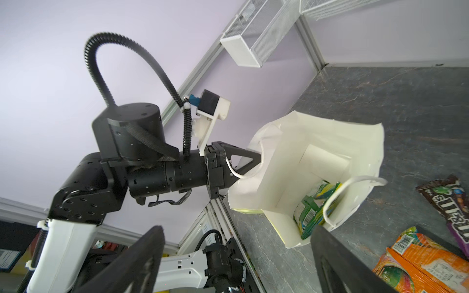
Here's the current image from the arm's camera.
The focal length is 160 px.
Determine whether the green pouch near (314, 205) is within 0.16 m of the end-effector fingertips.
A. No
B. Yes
A.
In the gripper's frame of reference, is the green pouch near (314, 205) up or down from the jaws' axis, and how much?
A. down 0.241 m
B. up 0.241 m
A.
